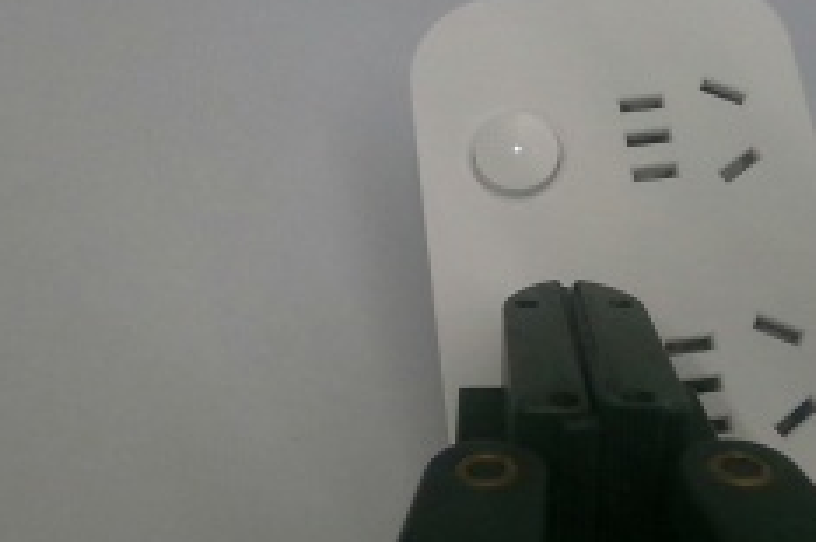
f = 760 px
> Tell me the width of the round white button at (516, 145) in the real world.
1.4 cm
